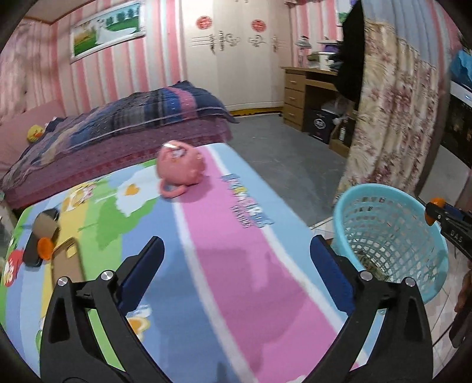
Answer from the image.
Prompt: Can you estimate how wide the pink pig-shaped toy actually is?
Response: around 0.089 m

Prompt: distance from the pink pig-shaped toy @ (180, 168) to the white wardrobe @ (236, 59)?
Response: around 2.385 m

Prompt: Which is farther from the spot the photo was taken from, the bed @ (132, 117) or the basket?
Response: the bed

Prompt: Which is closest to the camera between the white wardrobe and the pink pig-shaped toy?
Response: the pink pig-shaped toy

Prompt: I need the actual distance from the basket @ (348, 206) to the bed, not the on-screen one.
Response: around 1.079 m

